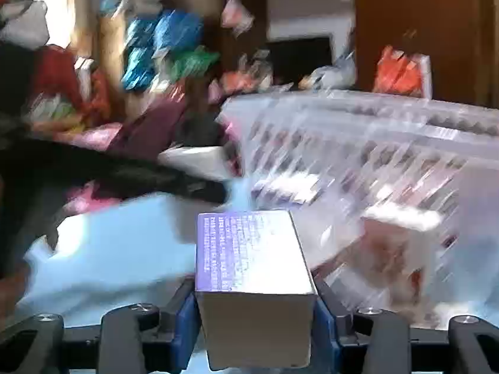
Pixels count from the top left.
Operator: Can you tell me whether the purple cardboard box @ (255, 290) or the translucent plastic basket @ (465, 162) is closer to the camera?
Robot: the purple cardboard box
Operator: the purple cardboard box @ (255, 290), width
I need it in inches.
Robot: roughly 1.3 in
